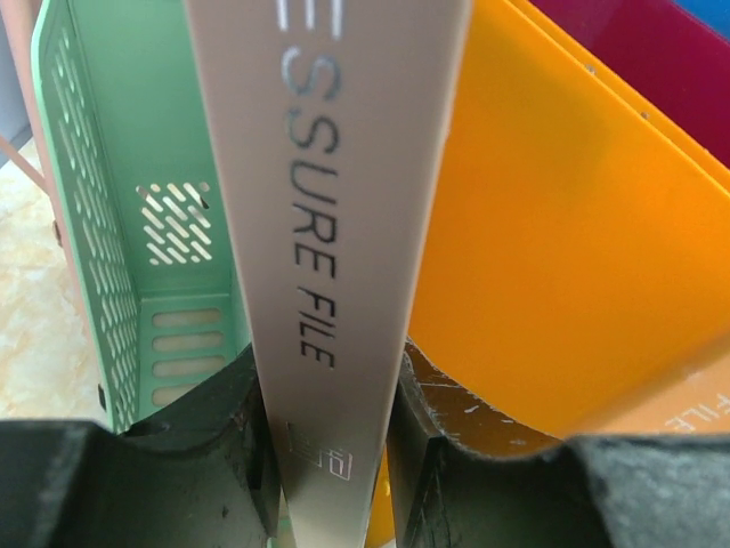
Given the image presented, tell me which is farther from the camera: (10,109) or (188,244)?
(10,109)

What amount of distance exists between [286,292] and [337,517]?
0.257ft

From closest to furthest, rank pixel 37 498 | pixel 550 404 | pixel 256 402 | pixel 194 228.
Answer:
pixel 37 498, pixel 256 402, pixel 550 404, pixel 194 228

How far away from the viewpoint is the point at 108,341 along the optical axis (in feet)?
0.99

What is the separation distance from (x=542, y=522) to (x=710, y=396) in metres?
0.12

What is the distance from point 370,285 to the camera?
0.06 metres

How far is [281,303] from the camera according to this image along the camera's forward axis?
67mm

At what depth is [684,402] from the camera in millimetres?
136

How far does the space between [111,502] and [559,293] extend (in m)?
0.15

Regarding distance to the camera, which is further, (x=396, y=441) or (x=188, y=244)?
(x=188, y=244)

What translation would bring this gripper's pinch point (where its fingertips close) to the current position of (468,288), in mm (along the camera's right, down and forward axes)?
(48, -14, 40)

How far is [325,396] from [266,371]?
0.42 inches

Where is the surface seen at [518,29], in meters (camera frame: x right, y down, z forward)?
(0.043, -0.069, 0.141)

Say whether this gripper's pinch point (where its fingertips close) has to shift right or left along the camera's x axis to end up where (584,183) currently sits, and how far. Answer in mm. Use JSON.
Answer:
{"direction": "right", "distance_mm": 74}

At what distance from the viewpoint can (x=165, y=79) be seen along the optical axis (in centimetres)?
26.7

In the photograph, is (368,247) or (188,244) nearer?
(368,247)

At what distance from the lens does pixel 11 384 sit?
35.8cm

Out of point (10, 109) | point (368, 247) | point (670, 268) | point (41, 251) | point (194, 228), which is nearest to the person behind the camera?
point (368, 247)

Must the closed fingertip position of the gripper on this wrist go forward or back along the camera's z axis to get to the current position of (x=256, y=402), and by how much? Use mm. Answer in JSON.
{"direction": "back", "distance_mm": 61}

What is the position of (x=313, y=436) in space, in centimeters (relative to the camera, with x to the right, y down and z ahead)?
(-1.0, 3.1, 9.3)

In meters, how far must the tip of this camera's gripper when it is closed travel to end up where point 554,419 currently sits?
0.08

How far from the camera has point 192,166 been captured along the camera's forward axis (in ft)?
1.05

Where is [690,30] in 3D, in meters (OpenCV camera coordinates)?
(0.129, -0.097, 0.202)

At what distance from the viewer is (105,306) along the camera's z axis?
0.30 metres

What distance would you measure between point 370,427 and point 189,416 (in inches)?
1.20

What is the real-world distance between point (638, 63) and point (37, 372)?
43.7cm

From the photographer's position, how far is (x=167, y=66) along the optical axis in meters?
0.26
